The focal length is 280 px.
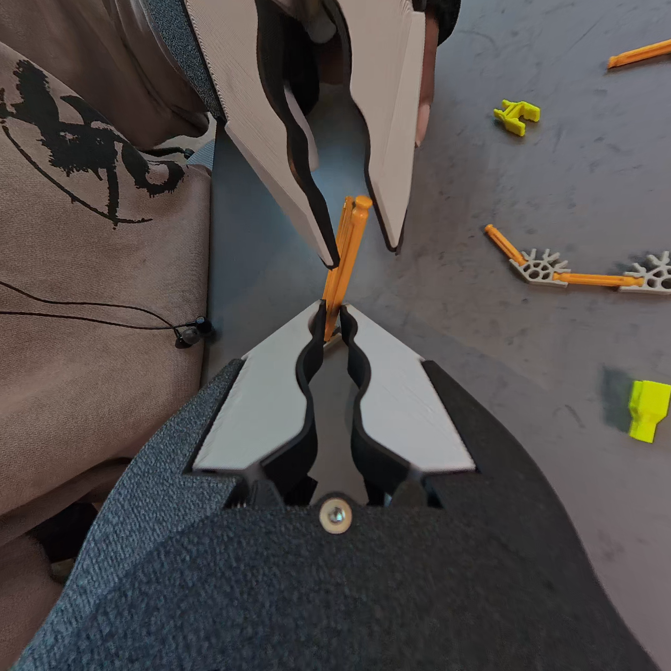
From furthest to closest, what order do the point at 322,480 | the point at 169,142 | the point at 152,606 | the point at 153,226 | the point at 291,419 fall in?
the point at 169,142 > the point at 153,226 > the point at 322,480 > the point at 291,419 > the point at 152,606

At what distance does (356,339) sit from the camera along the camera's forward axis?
107mm

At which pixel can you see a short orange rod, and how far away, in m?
(347, 250), 0.117 m

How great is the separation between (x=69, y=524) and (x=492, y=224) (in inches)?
16.42

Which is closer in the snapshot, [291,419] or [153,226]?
[291,419]

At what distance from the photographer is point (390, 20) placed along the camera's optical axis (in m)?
0.080

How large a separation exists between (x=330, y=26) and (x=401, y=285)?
0.380 feet

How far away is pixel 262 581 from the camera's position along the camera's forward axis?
0.044 m

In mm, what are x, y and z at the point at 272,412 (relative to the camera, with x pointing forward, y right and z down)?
(77, -17, 21)

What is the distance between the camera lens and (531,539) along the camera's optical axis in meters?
0.052

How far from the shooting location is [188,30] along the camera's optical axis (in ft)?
0.313

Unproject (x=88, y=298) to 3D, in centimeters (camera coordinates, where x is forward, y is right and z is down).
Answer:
(20.7, -18.1, -2.7)

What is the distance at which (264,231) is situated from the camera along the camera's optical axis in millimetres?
225

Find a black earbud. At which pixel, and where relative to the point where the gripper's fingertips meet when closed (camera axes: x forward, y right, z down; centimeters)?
(188, 334), offset (5.9, -11.0, 1.4)

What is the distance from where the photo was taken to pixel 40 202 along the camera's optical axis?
198 mm

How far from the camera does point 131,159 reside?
0.784 ft

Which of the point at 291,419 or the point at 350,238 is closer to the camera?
the point at 291,419

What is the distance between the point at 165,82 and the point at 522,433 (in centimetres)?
39.5

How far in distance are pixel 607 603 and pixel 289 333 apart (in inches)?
3.96
